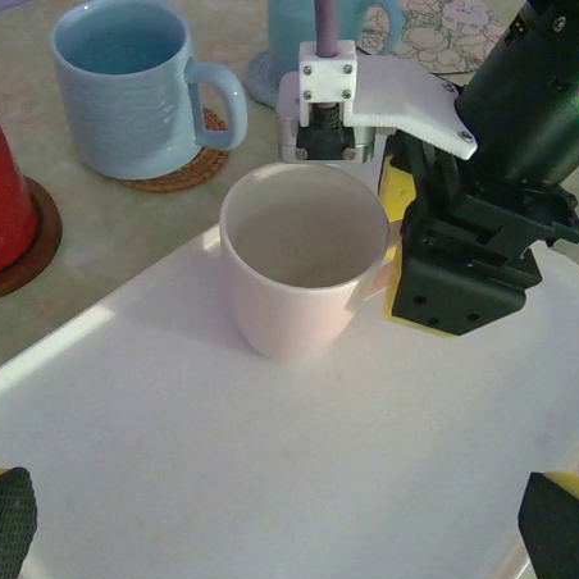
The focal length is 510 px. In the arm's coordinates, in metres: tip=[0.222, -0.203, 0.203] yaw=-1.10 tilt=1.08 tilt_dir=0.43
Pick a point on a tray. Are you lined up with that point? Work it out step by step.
Tray: pixel (213, 479)
Spot straight below the gripper: (251, 566)
Offset right in the picture ~ -0.023 m
Offset up in the picture ~ 0.042 m
Picture right, in the arm's axes = (cos(yaw), sin(yaw)) = (cos(-1.10), sin(-1.10)) = (0.454, -0.891)
Picture up, in the arm's axes = (-sin(yaw), cos(yaw)) = (0.891, 0.454)
Move = offset right * picture right + offset up * picture up = -0.023 * (0.454, -0.891) + 0.042 * (0.891, 0.454) = (0.027, 0.040) m
Goal = tip + move = (0.222, -0.203) + (0.027, 0.040) = (0.249, -0.163) m
Distance to move = sqrt(0.027**2 + 0.040**2) = 0.048 m
Lined up (within 0.02 m)? 0.048 >= 0.02, so no
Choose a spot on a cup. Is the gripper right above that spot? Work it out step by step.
Cup: pixel (131, 76)
Spot straight below the gripper: (251, 566)
Offset right in the picture ~ -0.085 m
Offset up in the picture ~ 0.259 m
Picture right, in the arm's axes = (cos(yaw), sin(yaw)) = (cos(-1.10), sin(-1.10)) = (0.454, -0.891)
Picture up, in the arm's axes = (-sin(yaw), cos(yaw)) = (0.891, 0.454)
Move = offset right * picture right + offset up * picture up = -0.085 * (0.454, -0.891) + 0.259 * (0.891, 0.454) = (0.192, 0.193) m
Goal = tip + move = (0.222, -0.203) + (0.192, 0.193) = (0.414, -0.010) m
Distance to move = sqrt(0.192**2 + 0.193**2) = 0.272 m
Lined up (within 0.02 m)? 0.272 >= 0.02, so no
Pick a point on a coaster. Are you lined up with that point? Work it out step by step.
Coaster: pixel (33, 261)
Spot straight below the gripper: (251, 566)
Offset right in the picture ~ -0.150 m
Offset up in the picture ~ 0.176 m
Picture right, in the arm's axes = (cos(yaw), sin(yaw)) = (cos(-1.10), sin(-1.10)) = (0.454, -0.891)
Picture up, in the arm's axes = (-sin(yaw), cos(yaw)) = (0.891, 0.454)
Move = offset right * picture right + offset up * picture up = -0.150 * (0.454, -0.891) + 0.176 * (0.891, 0.454) = (0.089, 0.214) m
Goal = tip + move = (0.222, -0.203) + (0.089, 0.214) = (0.311, 0.011) m
Distance to move = sqrt(0.089**2 + 0.214**2) = 0.232 m
Lined up (within 0.02 m)? 0.232 >= 0.02, so no
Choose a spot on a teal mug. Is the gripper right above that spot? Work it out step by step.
Teal mug: pixel (290, 18)
Spot straight below the gripper: (251, 566)
Offset right in the picture ~ 0.015 m
Offset up in the picture ~ 0.363 m
Picture right, in the arm's axes = (cos(yaw), sin(yaw)) = (cos(-1.10), sin(-1.10)) = (0.454, -0.891)
Picture up, in the arm's axes = (-sin(yaw), cos(yaw)) = (0.891, 0.454)
Move = offset right * picture right + offset up * picture up = 0.015 * (0.454, -0.891) + 0.363 * (0.891, 0.454) = (0.330, 0.151) m
Goal = tip + move = (0.222, -0.203) + (0.330, 0.151) = (0.552, -0.052) m
Distance to move = sqrt(0.330**2 + 0.151**2) = 0.363 m
Lined up (within 0.02 m)? 0.363 >= 0.02, so no
